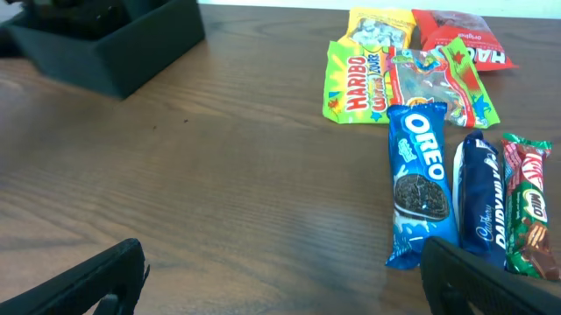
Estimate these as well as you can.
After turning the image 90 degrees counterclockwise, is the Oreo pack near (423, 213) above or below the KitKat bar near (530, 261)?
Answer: below
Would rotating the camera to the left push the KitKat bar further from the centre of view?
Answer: yes
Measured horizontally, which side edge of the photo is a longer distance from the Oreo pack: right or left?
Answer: left
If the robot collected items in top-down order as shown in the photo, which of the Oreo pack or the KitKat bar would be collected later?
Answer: the KitKat bar
